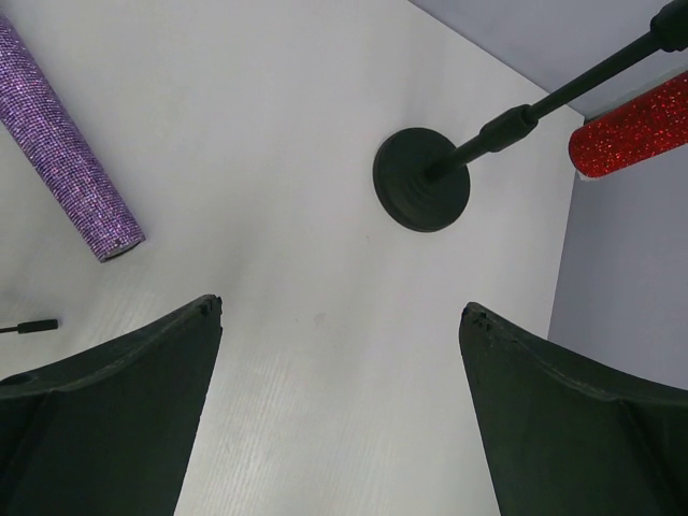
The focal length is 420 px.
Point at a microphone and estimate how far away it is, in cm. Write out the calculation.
Position in the image: (65, 145)
Edges: (26, 156), (75, 125)
Span in the image = sqrt((75 - 26)**2 + (156 - 125)**2) = 58 px
Physical span ~ 3.8 cm
Depth = focal length * physical span / span in the image = 420 * 3.8 / 58 = 27.5 cm
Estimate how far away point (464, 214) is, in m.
0.454
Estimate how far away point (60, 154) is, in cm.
28.7
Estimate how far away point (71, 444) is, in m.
0.070
